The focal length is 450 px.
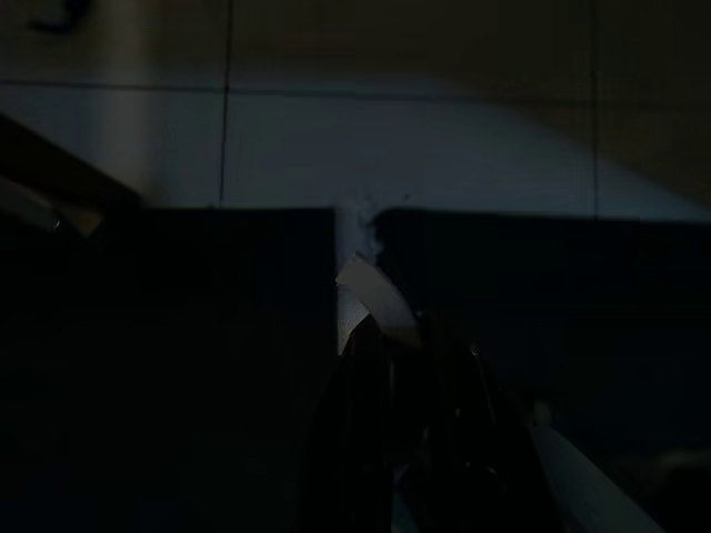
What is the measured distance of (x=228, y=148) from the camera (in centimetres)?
69.7

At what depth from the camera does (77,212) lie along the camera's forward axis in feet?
2.19

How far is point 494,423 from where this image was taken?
7.4cm

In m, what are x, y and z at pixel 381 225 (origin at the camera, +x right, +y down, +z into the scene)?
(0.032, -0.061, 0.700)

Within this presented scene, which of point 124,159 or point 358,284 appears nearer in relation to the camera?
point 358,284

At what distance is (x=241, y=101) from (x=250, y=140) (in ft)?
0.22

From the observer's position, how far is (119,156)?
0.69m

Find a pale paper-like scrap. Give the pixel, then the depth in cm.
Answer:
(372,301), 9.6 cm

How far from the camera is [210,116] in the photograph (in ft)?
2.31

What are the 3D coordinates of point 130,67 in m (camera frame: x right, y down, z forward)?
(-0.367, -0.316, 0.716)

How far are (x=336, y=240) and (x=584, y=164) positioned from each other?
1.522 feet

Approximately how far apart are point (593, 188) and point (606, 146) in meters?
0.09

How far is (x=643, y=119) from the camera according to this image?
82.4cm

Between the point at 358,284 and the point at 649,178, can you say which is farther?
the point at 649,178

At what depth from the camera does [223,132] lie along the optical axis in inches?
27.56

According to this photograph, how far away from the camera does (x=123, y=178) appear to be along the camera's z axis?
0.68 m
